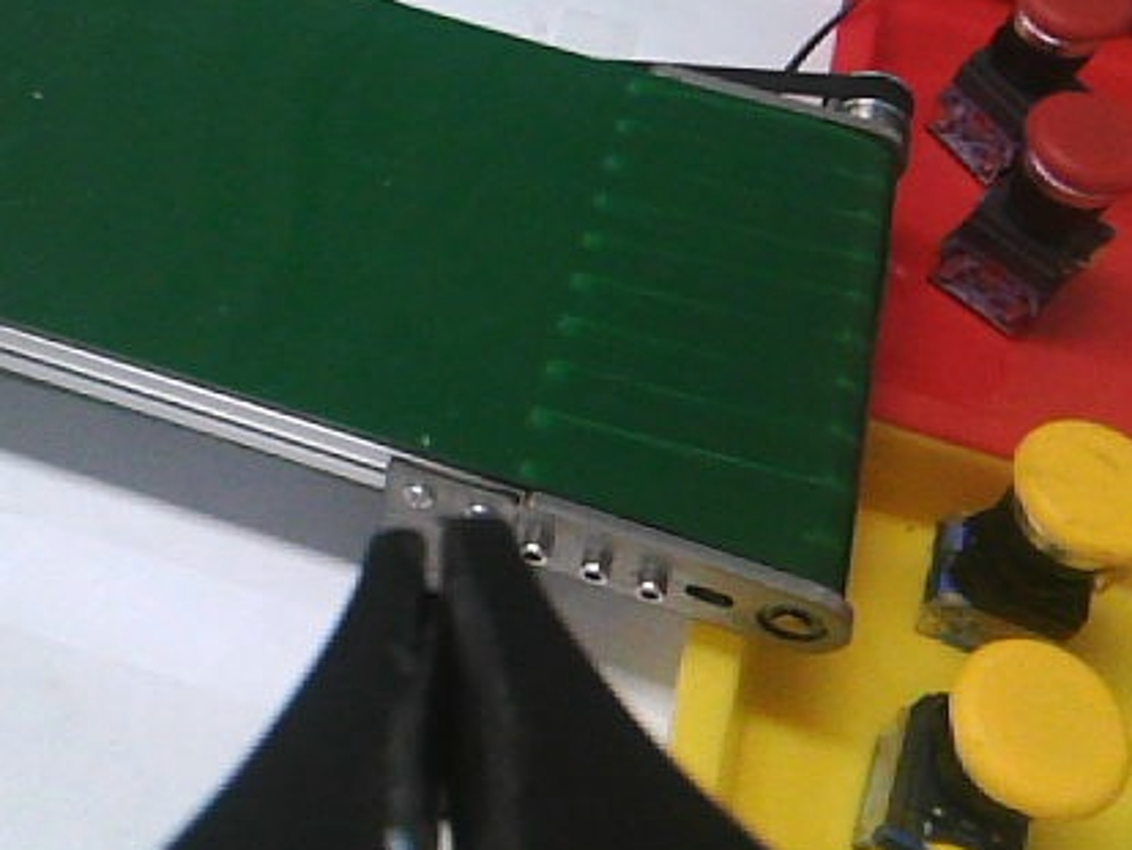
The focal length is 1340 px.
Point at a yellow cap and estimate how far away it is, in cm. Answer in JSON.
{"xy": [1043, 739], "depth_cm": 28.5}
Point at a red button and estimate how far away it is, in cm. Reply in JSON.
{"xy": [1089, 146], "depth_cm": 39.0}
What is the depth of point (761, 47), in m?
0.519
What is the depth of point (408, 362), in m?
0.337
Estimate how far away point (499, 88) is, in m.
0.395
